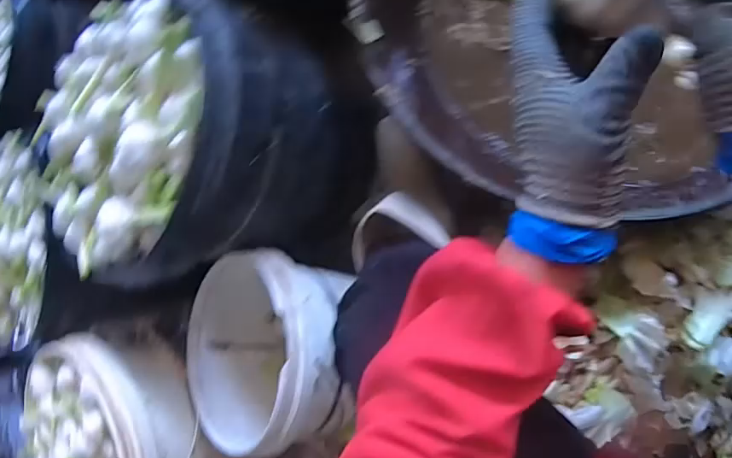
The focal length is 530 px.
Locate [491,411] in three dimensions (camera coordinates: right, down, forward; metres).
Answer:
(0.069, 0.100, 0.273)

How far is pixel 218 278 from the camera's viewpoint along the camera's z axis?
734mm

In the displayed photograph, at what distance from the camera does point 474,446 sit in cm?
27.8

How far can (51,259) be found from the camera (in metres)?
0.66

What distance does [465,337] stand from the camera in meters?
0.29

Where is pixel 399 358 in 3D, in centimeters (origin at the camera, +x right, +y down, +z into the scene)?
(1.9, 7.5, 30.1)

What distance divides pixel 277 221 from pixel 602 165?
503 mm

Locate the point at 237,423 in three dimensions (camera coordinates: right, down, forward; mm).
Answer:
(-199, 281, 730)

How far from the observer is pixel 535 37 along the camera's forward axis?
0.27 m

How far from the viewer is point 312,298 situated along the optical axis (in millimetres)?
627

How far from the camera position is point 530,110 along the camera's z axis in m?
0.27

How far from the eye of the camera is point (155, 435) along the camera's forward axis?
0.66 m

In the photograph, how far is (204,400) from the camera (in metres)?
0.73

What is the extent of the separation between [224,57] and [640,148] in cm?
49.5
